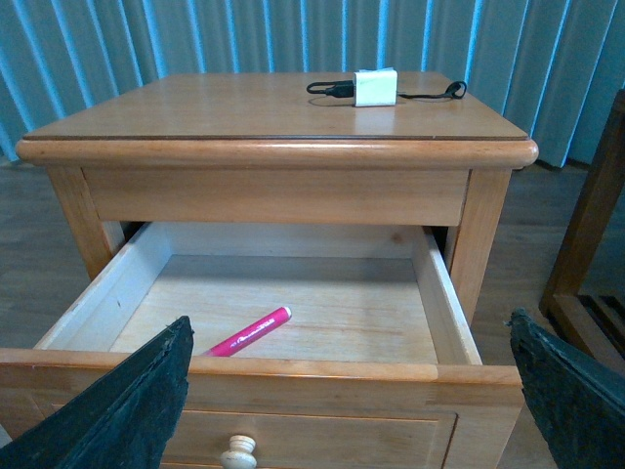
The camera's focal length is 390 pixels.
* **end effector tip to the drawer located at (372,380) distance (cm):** 15
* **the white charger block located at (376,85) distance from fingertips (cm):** 40
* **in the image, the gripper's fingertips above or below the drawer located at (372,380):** above
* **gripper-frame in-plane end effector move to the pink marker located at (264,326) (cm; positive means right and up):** [-6, -22]
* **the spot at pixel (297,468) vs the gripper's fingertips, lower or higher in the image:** lower
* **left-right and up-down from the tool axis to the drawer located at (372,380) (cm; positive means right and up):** [3, -12]
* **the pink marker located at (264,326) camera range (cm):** 42
